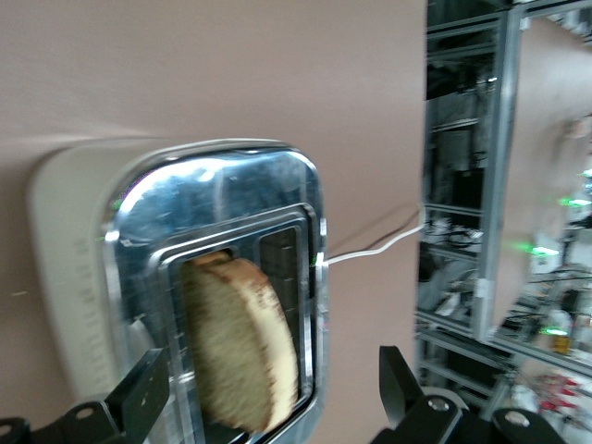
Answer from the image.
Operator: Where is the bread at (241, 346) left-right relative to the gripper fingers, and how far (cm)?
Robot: Left: 1.9 centimeters
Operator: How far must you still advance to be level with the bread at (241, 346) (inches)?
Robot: 0.9 inches
